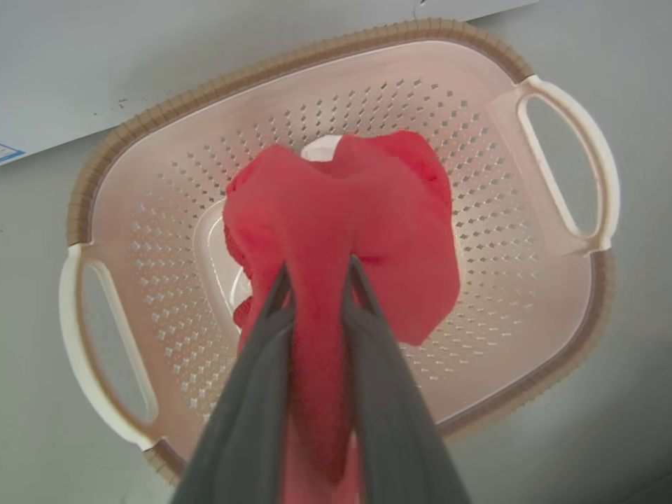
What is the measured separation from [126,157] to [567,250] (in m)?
0.309

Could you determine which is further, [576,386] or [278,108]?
[576,386]

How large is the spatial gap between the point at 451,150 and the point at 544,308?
0.156 metres

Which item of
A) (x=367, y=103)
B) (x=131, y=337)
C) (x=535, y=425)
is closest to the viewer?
(x=131, y=337)

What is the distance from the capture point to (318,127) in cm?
27.5

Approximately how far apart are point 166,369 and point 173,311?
0.142ft

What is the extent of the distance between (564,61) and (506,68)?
23.3 cm

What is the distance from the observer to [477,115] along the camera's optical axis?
0.915ft

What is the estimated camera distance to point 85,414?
0.346m

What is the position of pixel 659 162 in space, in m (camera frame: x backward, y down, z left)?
(-0.391, -0.104, -0.372)

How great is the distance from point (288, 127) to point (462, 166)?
0.166 meters

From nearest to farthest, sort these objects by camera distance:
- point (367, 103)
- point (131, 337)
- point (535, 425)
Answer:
1. point (131, 337)
2. point (367, 103)
3. point (535, 425)

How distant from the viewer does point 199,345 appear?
250 mm

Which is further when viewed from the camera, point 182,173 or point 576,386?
point 576,386

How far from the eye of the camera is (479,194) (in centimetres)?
32.5

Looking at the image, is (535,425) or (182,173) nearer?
(182,173)

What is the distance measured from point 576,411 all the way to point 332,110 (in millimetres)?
401

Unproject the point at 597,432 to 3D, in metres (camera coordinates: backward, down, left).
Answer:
(-0.377, 0.196, -0.284)

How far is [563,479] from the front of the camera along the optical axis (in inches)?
14.75

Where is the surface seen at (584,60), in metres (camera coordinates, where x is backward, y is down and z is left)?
(-0.394, -0.223, -0.289)

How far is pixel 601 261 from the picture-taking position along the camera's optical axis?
0.234 metres

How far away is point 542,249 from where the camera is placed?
0.925ft

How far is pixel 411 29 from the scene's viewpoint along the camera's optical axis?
0.208m
